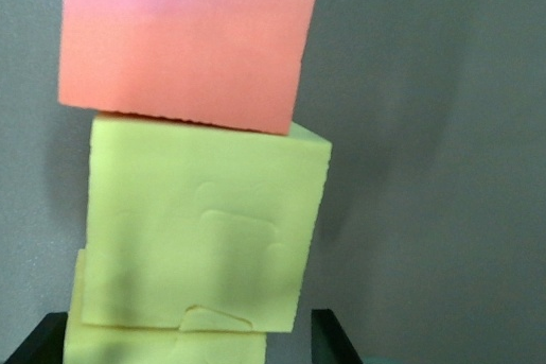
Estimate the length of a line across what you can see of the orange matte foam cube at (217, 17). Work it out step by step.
Real size ≈ 5.9 cm
Endpoints: (62, 11), (309, 22)
Size in pixels = √((309 - 62)² + (22 - 11)²) = 247 px
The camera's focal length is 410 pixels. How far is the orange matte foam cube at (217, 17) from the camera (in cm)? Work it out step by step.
Depth = focal length × real size / size in pixels = 410 × 5.9 / 247 = 9.8 cm
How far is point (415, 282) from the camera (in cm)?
19.5
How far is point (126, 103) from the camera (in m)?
0.101
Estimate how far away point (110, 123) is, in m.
0.101
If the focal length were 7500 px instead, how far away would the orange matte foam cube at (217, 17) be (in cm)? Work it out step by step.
Depth = focal length × real size / size in pixels = 7500 × 5.9 / 247 = 179.1 cm
